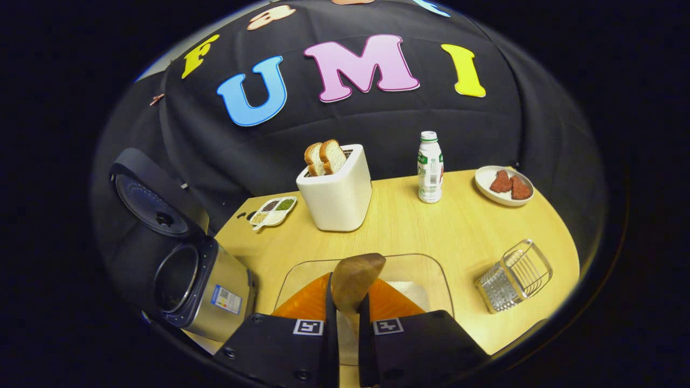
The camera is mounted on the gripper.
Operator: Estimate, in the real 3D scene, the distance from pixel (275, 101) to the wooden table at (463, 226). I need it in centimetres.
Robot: 72.1 centimetres
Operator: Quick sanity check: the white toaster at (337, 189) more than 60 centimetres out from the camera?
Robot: no
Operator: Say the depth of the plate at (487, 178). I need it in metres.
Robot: 0.417 metres
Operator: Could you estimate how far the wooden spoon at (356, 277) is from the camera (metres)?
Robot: 0.089 metres
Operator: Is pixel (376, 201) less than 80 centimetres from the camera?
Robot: yes
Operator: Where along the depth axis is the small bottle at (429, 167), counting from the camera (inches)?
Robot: 14.2 inches
